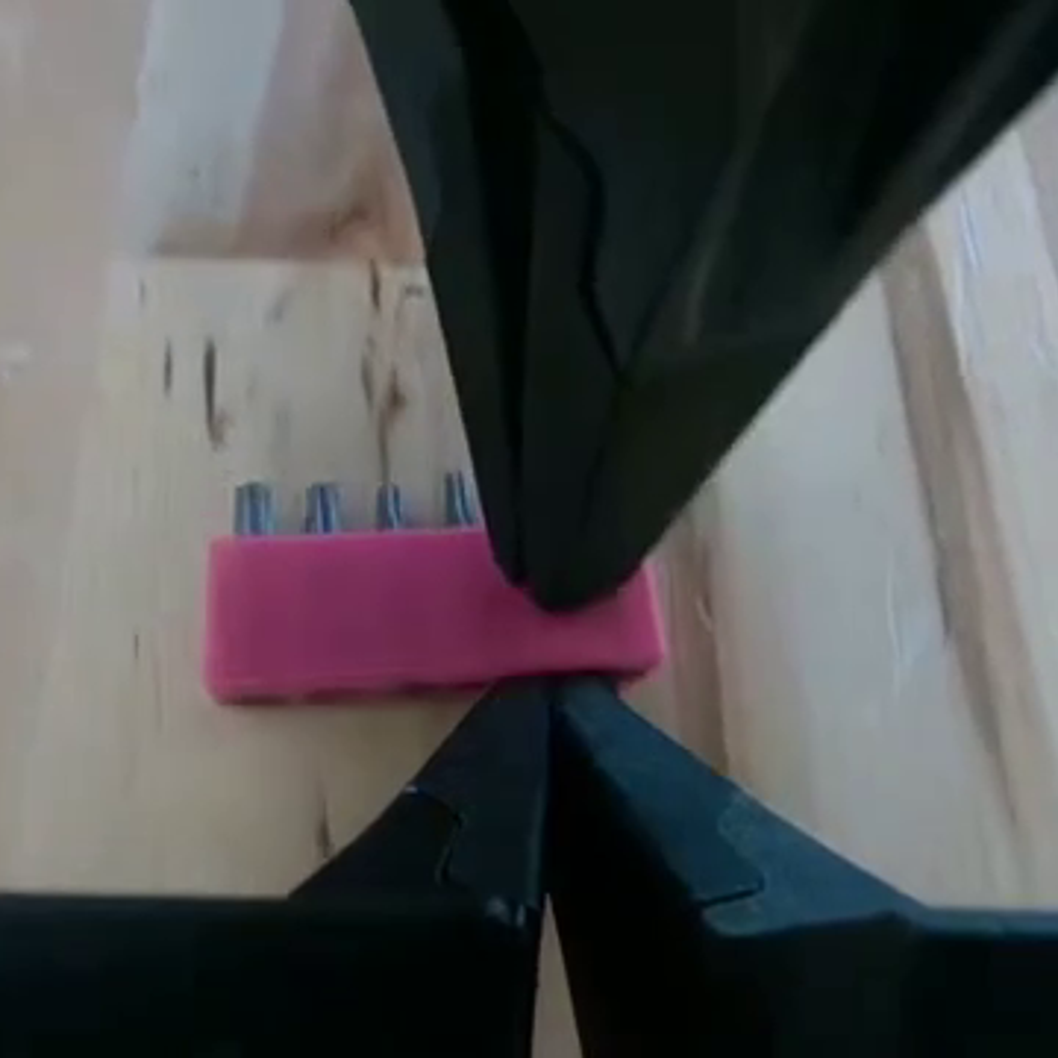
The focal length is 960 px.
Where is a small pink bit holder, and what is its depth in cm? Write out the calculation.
Pixel: (430, 612)
Edges: (208, 622), (657, 605)
Span in the image = √((657 − 208)² + (622 − 605)²) = 449 px
True span ≈ 4.7 cm
Distance from the camera = focal length × true span ÷ span in the image = 960 × 4.7 ÷ 449 = 10.0 cm
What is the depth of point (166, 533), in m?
0.11
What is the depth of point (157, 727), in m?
0.10
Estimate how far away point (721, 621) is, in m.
0.11
